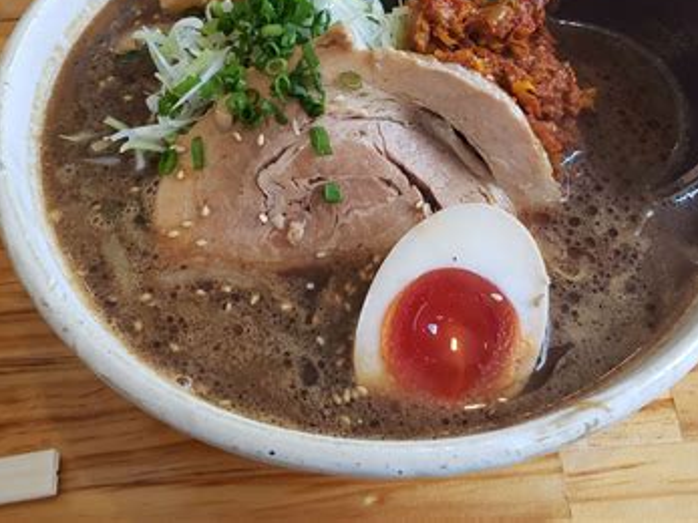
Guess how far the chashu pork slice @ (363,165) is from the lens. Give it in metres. 0.382 m, roughly.
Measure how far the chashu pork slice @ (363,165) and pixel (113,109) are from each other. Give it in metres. Just about 0.080 m.
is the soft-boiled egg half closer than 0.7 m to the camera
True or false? True
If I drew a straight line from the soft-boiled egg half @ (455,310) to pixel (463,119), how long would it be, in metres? About 0.055 m, straight-line.
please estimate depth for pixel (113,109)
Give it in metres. 0.411 m from the camera.
